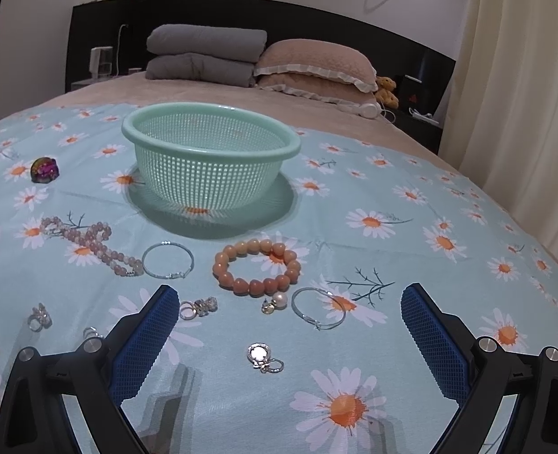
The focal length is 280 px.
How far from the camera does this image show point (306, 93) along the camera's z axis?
1327 mm

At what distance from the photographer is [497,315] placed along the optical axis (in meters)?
0.20

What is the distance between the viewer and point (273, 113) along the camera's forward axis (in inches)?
30.68

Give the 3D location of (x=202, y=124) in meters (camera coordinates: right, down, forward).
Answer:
(-0.113, -0.149, 0.374)

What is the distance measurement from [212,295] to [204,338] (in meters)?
0.04

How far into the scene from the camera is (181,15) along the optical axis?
52.30 inches

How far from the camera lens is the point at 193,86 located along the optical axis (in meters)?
1.04

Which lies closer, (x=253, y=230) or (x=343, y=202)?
(x=253, y=230)

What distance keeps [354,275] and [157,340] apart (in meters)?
0.20

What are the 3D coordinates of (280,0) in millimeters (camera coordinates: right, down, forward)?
(-5, -1455, 1336)

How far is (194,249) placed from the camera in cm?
23.3

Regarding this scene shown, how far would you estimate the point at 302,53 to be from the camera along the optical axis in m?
1.24

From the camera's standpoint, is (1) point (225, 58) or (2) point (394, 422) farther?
(1) point (225, 58)

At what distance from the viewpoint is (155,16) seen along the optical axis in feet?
4.30

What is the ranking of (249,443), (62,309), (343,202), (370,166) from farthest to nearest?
(370,166), (343,202), (62,309), (249,443)

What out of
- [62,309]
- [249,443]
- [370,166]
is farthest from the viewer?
[370,166]

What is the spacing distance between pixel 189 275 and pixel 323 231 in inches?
5.84

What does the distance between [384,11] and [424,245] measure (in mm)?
1903

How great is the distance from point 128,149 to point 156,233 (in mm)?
207

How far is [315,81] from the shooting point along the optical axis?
4.264ft

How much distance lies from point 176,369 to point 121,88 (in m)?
1.11

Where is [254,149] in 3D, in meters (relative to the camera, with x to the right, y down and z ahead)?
(-0.035, -0.110, 0.377)

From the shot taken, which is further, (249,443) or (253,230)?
(253,230)
